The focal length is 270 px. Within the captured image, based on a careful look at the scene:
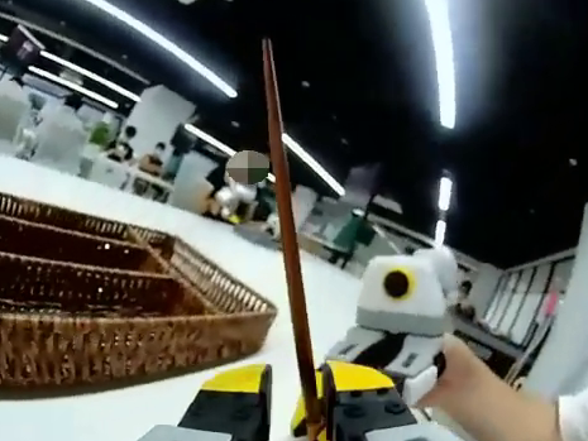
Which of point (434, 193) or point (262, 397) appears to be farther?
point (434, 193)

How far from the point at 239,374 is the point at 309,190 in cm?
449.7

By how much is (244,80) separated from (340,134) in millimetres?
1531

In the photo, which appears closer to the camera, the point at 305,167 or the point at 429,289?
the point at 429,289

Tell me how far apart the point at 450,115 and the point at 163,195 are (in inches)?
124.57

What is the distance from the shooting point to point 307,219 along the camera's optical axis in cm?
448.0

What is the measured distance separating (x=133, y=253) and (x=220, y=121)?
4.349 m

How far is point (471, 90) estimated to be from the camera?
1.913m

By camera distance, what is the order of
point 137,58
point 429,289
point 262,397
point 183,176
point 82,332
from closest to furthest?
point 262,397 → point 82,332 → point 429,289 → point 183,176 → point 137,58

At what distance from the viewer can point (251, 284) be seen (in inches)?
20.44

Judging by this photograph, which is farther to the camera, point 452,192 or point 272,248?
point 452,192

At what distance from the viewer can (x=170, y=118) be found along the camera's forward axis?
146.79 inches

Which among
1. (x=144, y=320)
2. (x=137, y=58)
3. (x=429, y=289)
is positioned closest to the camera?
(x=144, y=320)

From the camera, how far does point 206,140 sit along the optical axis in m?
4.123

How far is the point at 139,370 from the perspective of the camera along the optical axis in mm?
144

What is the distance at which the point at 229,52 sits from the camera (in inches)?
105.06

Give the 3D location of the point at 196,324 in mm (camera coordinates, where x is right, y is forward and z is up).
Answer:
(-74, 183, -77)

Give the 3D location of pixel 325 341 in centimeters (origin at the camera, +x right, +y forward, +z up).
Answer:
(5.1, 38.7, -18.8)

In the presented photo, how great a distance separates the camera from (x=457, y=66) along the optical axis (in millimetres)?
1765

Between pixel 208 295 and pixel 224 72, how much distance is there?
353.3 centimetres

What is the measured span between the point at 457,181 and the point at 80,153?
14.291 ft

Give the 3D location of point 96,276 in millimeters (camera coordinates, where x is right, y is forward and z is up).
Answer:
(-166, 178, -42)

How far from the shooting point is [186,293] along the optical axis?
0.244 meters
